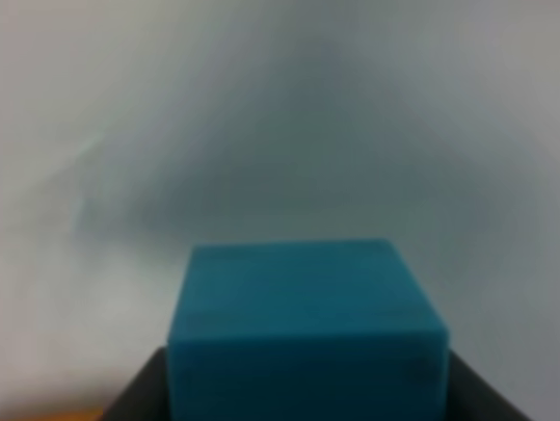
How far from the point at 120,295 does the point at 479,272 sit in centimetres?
12.2

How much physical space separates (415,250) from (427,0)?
8.1cm

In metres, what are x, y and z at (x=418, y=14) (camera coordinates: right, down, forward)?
(0.044, -0.063, 0.204)

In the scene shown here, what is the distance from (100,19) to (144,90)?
0.084 ft

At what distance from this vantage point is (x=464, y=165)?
0.212 m

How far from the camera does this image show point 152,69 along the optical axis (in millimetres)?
205

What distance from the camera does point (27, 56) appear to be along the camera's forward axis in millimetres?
202

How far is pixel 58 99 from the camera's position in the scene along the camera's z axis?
20.5 centimetres

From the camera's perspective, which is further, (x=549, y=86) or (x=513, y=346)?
(x=549, y=86)

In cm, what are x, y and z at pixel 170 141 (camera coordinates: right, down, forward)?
(-3.6, -2.3, 20.8)

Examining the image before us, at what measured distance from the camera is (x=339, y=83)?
20.7 centimetres

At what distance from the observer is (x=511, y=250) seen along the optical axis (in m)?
0.216

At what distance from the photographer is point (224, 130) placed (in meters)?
0.209

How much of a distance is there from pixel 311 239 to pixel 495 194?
6.3 cm

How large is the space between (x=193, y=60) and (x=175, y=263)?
6.7 centimetres

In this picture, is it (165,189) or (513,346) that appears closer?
(513,346)

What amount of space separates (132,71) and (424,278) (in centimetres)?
11.9

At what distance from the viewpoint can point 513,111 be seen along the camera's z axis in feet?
0.690

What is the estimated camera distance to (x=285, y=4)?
0.203m

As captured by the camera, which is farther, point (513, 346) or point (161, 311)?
point (161, 311)

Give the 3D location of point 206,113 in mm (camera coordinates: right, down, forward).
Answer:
(-24, -32, 208)
